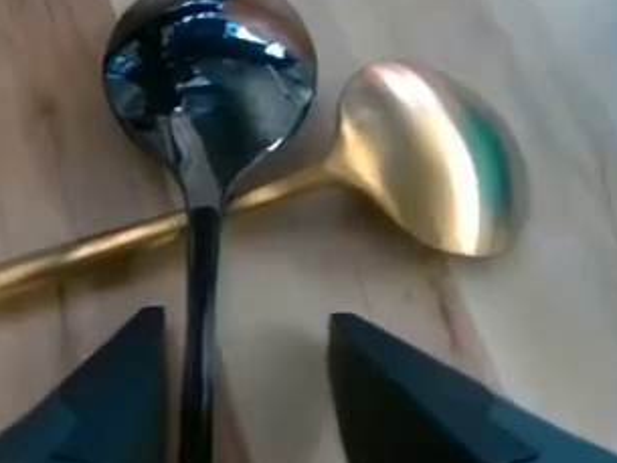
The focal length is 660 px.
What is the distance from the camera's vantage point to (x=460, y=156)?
0.403 ft

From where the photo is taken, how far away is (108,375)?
7.5cm

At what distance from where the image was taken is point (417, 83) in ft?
0.42

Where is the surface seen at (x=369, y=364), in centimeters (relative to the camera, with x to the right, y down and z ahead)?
(0.7, 1.7, 8.8)

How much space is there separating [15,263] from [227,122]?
45mm

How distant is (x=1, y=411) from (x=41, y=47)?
7.0cm

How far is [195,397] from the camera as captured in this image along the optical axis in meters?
0.10

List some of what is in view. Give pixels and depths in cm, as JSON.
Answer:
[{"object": "gold spoon", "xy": [431, 160], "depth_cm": 12.1}, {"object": "dark spoon", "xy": [207, 53], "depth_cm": 11.4}]

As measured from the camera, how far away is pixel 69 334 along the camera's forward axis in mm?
107

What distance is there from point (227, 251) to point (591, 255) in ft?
0.22

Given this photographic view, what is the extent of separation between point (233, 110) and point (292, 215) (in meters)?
0.02

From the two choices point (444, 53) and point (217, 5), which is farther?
point (444, 53)

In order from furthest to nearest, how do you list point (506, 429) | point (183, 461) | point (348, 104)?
1. point (348, 104)
2. point (183, 461)
3. point (506, 429)

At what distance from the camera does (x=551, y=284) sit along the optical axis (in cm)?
12.5

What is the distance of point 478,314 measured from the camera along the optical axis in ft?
0.40

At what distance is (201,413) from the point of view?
0.10m

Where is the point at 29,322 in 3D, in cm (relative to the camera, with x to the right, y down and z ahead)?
(-4.8, 1.6, 10.7)

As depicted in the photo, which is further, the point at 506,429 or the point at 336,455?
the point at 336,455
